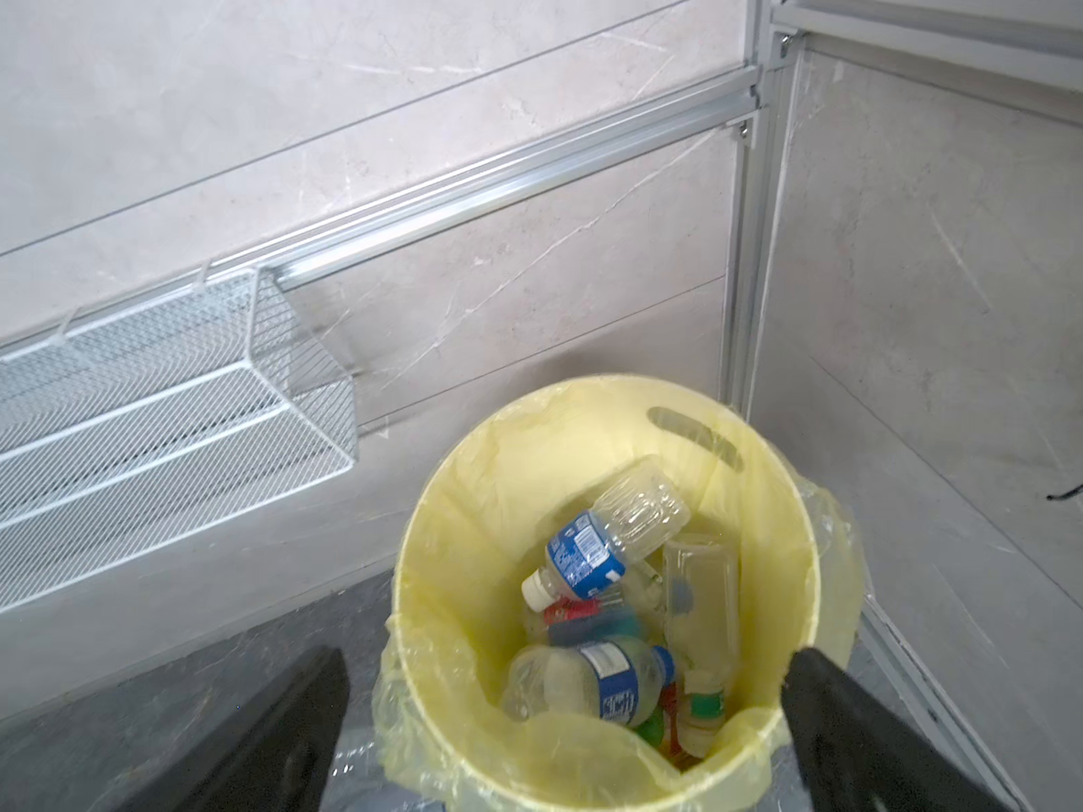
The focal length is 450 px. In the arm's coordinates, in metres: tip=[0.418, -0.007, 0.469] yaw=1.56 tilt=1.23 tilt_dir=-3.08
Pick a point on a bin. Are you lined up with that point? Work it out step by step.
Bin: at (541, 458)
Going straight down, the gripper lands at: (627, 774)
Gap right in the picture ≈ -0.060 m
Gap up in the picture ≈ 0.222 m
Picture right, in the arm's axes = (cos(yaw), sin(yaw)) = (cos(1.56), sin(1.56)) = (0.011, 1.000)
Picture up, in the arm's axes = (-sin(yaw), cos(yaw)) = (-1.000, 0.011)
Move = gap right * picture right + gap up * picture up = -0.060 * (0.011, 1.000) + 0.222 * (-1.000, 0.011) = (-0.223, -0.058) m
Target = tip + move = (0.418, -0.007) + (-0.223, -0.058) = (0.195, -0.065) m
Length of the move = sqrt((-0.223)^2 + (-0.058)^2) = 0.230 m
Lined up (within 0.02 m)? 0.230 >= 0.02, so no
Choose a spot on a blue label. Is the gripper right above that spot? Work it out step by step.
Blue label: at (581, 556)
Going straight down, the gripper lands at: (627, 774)
Gap right in the picture ≈ -0.032 m
Gap up in the picture ≈ 0.151 m
Picture right, in the arm's axes = (cos(yaw), sin(yaw)) = (cos(1.56), sin(1.56)) = (0.011, 1.000)
Picture up, in the arm's axes = (-sin(yaw), cos(yaw)) = (-1.000, 0.011)
Move = gap right * picture right + gap up * picture up = -0.032 * (0.011, 1.000) + 0.151 * (-1.000, 0.011) = (-0.151, -0.030) m
Target = tip + move = (0.418, -0.007) + (-0.151, -0.030) = (0.267, -0.037) m
Length of the move = sqrt((-0.151)^2 + (-0.030)^2) = 0.154 m
Lined up (within 0.02 m)? 0.154 >= 0.02, so no
